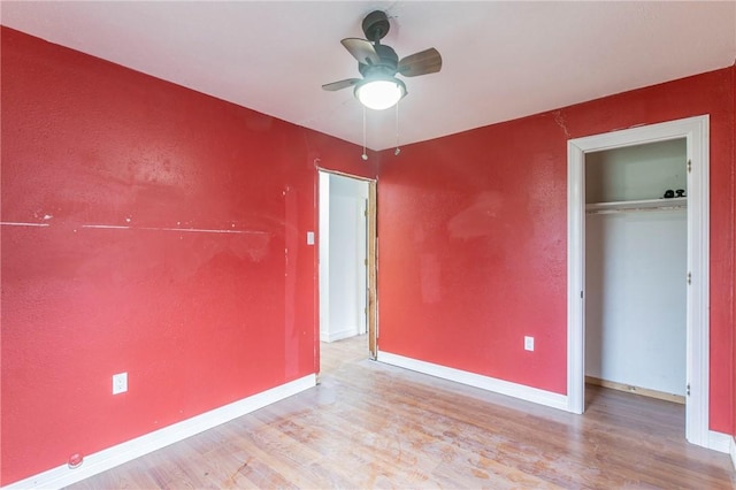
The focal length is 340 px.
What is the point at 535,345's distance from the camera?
286 centimetres

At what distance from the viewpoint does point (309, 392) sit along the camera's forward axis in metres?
3.04

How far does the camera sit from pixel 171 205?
230cm

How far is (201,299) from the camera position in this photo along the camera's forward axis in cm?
244

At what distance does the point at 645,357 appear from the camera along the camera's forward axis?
299 cm

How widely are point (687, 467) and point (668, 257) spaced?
1646mm

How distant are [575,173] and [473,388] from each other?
2032mm

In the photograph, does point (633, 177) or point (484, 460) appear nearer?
point (484, 460)

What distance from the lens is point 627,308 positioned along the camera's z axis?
3098mm

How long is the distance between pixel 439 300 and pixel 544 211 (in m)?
1.27

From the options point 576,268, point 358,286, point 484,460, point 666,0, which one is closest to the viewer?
point 666,0

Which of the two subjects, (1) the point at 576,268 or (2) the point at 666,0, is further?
(1) the point at 576,268

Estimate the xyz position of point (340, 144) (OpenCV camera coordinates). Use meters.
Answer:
(-0.27, -1.02, 3.49)

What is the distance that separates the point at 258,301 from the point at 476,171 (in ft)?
7.37

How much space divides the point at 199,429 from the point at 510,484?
2.02m

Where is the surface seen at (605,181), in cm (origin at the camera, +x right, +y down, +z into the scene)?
(221, -60, 321)

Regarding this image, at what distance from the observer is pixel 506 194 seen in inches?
119

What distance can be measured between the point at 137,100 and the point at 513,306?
3.16 meters

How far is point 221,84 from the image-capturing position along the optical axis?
7.63 ft

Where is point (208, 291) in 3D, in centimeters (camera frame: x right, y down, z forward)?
(-114, 33, 247)

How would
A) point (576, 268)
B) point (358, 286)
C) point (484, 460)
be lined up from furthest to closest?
point (358, 286) → point (576, 268) → point (484, 460)

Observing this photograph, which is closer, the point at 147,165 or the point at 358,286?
the point at 147,165

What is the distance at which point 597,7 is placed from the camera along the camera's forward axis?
1586mm
